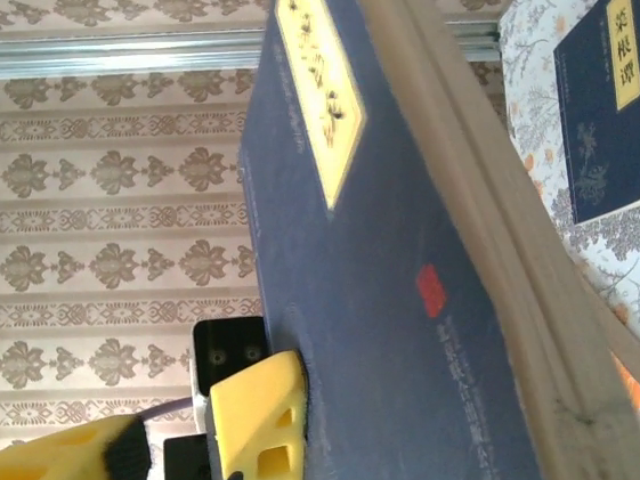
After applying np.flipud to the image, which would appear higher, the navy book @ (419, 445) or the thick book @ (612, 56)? The navy book
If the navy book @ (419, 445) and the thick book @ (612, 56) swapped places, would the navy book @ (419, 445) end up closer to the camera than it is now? No
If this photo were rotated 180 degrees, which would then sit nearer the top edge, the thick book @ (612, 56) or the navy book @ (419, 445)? The navy book
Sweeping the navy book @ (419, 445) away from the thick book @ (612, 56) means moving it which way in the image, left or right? Left
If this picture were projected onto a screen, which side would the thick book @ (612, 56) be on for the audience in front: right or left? Right
